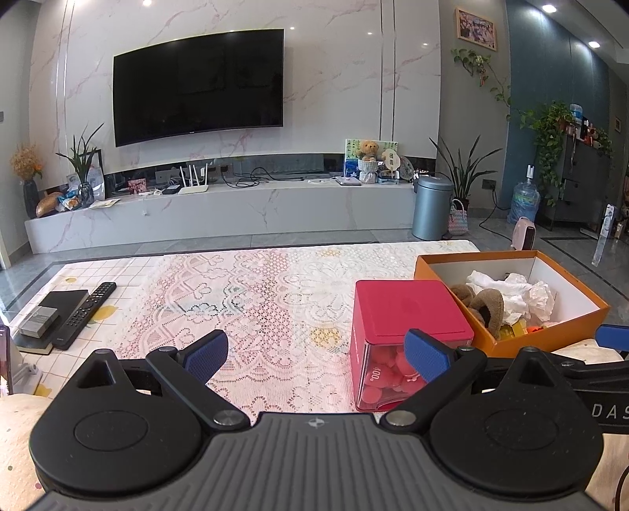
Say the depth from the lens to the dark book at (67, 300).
The dark book at (67, 300) sits about 452 millimeters away.
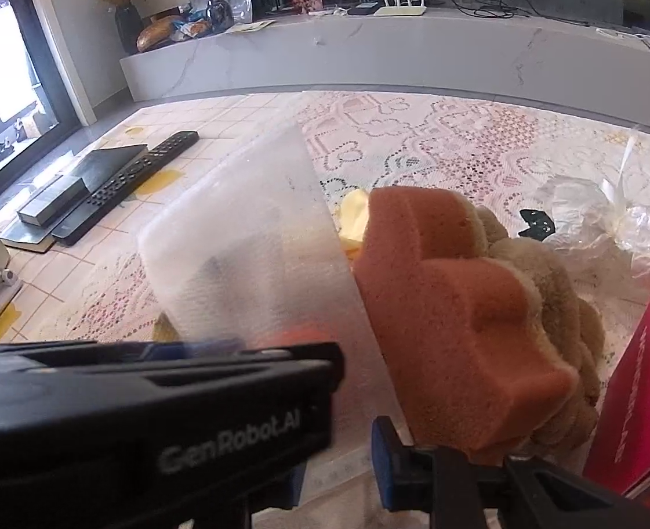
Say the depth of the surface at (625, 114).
The surface at (625, 114) sits about 1230 millimeters away.
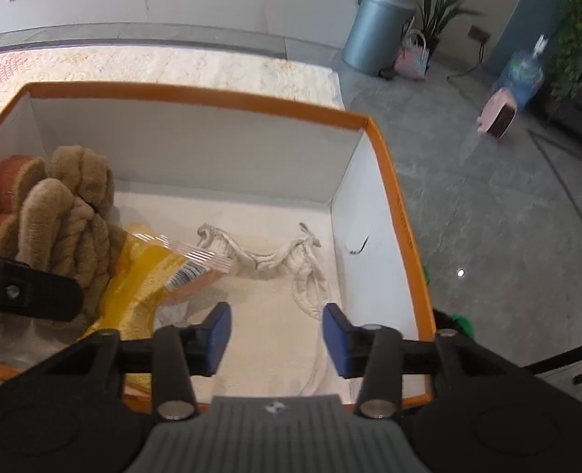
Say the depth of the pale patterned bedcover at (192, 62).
The pale patterned bedcover at (192, 62) sits about 446 millimeters away.
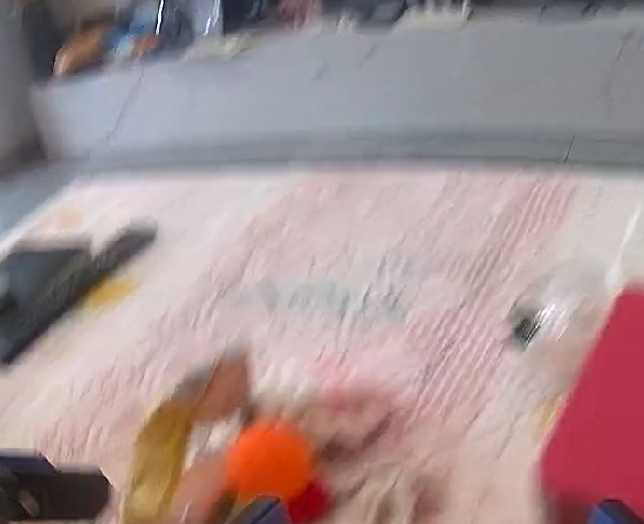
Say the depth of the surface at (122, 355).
The surface at (122, 355) sits about 518 millimeters away.
